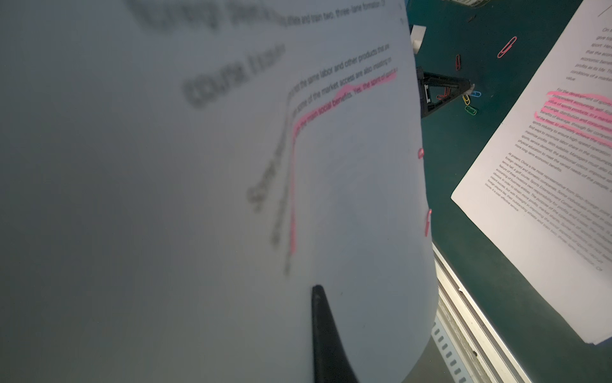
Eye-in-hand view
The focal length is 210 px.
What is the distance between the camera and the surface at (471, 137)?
Roughly 36.4 centimeters.

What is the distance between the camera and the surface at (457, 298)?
Roughly 36.9 centimeters.

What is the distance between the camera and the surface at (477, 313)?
Roughly 33.6 centimeters.

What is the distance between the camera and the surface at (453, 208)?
Roughly 39.0 centimeters.

